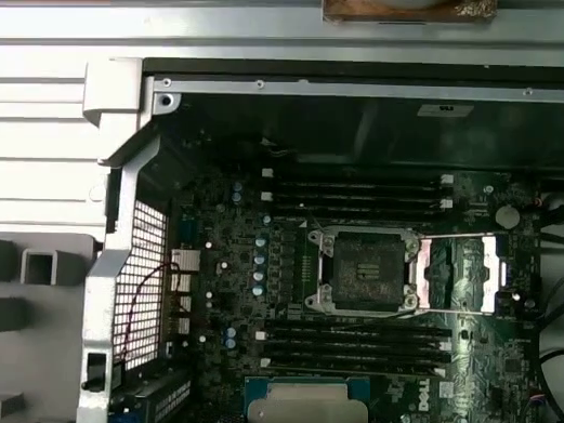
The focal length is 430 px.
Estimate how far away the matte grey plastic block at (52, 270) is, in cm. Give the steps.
Real size ~ 2.9 cm
Endpoints: (52, 285), (54, 250)
Apparent size = sqrt((54 - 52)**2 + (285 - 250)**2) = 35 px
Depth = focal length * real size / apparent size = 430 * 2.9 / 35 = 35.6 cm
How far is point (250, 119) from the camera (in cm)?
26.9
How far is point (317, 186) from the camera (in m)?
0.37
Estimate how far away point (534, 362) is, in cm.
34.6
